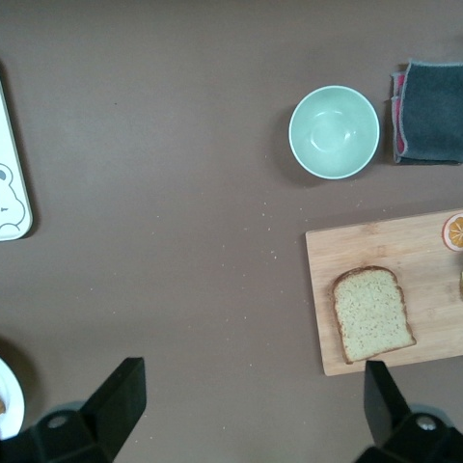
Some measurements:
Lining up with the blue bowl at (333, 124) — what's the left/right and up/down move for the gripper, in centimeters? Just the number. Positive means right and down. [8.5, -16.9]
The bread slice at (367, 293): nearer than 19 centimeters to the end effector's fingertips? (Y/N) N
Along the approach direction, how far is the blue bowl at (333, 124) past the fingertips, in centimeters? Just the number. 38.1
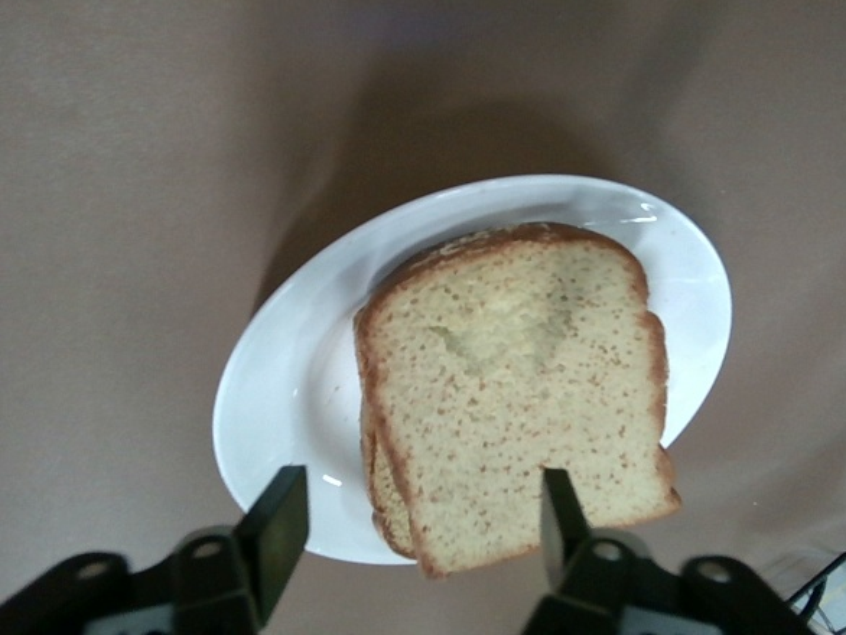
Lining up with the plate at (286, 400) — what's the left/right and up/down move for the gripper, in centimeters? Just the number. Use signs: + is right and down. [-5.8, -1.1]
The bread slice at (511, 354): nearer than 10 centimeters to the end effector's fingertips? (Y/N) Y
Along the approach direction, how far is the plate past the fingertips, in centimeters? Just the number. 5.5
